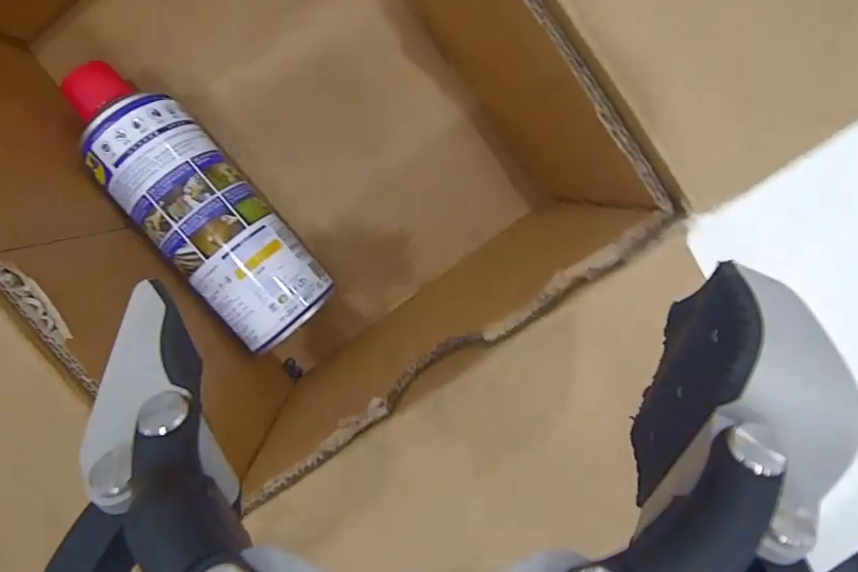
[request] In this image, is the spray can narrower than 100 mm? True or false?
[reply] true
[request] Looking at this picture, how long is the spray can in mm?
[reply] 196 mm
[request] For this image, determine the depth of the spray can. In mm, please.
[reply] 263 mm
